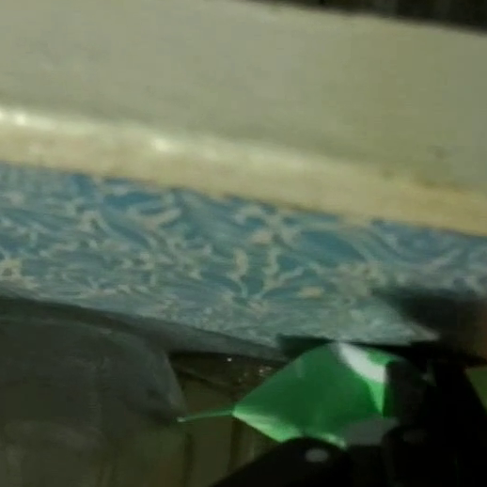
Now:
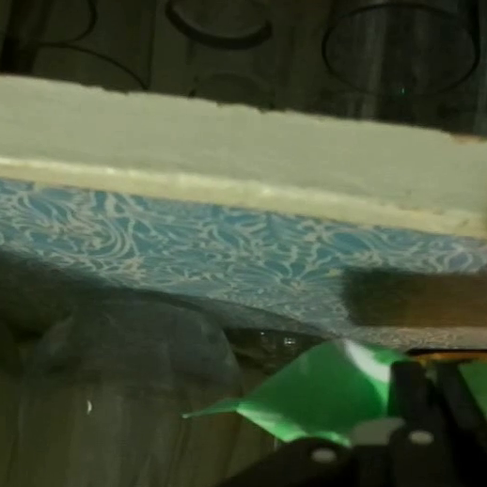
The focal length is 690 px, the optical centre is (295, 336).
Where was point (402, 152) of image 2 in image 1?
[431, 77]
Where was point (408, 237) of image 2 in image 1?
[434, 241]
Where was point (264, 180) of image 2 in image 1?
[159, 125]
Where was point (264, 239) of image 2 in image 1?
[187, 237]
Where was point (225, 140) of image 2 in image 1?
[84, 44]
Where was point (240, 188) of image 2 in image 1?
[113, 139]
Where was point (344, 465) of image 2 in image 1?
on the gripper
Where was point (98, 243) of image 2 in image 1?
out of view
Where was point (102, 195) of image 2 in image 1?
out of view
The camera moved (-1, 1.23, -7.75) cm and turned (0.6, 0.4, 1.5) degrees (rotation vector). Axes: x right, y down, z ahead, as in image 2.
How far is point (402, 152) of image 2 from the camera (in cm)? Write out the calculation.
In image 1: (431, 77)
Lens distortion: small
With the camera's turn undone = (431, 77) rotated by (-0.6, -0.4, -1.5) degrees = (419, 82)
Parallax in y = 82 - 152 = -70 px
Pixels from centre = 82 - 336 = -254 px
Depth = (focal length * move down - pixels from centre * move ahead) / parallax = (690 * 1.23 - (-254) * (-7.75)) / (-70) = (848.7 - 1968.5) / (-70) = -1119.8 / (-70) = 16.0 cm
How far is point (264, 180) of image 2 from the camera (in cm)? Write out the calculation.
In image 1: (159, 125)
Lens distortion: small
With the camera's turn undone = (159, 125) rotated by (-0.6, -0.4, -1.5) degrees = (149, 136)
Parallax in x = 149 - 264 = -115 px
Pixels from centre = 149 - 295 = -146 px
Depth = (focal length * move right - pixels from centre * move ahead) / parallax = (690 * (-1) - (-146) * (-7.75)) / (-115) = (-690 - 1131.5) / (-115) = -1821.5 / (-115) = 15.8 cm
